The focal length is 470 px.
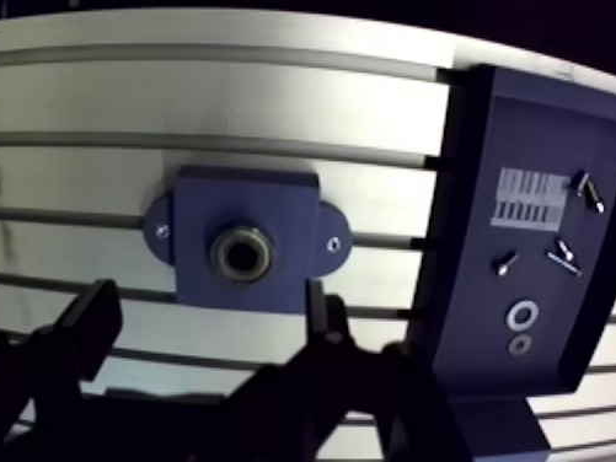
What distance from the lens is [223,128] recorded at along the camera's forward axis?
0.25 metres

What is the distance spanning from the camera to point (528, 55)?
0.23 meters

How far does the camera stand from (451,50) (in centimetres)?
23.2

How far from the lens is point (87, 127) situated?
0.794 feet

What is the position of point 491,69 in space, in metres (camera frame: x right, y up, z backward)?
(0.090, 0.080, -0.210)

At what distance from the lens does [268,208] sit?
0.24m

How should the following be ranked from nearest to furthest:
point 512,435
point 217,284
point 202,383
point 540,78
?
point 540,78 < point 217,284 < point 512,435 < point 202,383

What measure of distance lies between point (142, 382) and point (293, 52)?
0.25 meters

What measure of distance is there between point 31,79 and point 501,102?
267 mm

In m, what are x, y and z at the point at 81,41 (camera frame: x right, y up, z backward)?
(-0.123, 0.106, -0.223)

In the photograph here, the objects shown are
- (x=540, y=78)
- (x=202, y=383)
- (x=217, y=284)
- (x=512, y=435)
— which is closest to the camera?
(x=540, y=78)

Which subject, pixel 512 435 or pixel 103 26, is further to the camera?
pixel 512 435

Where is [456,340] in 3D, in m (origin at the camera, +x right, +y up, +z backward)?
(0.100, -0.073, -0.298)

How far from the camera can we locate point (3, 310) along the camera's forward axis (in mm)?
289

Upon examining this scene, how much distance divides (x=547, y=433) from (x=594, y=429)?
0.06 metres

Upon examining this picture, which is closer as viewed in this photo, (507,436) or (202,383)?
(507,436)

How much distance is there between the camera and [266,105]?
0.794ft

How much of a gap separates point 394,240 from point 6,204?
0.25 meters

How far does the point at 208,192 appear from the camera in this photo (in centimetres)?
23.4

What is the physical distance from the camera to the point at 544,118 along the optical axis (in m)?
0.24

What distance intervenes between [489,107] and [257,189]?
123 mm

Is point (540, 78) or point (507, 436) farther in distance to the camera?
point (507, 436)
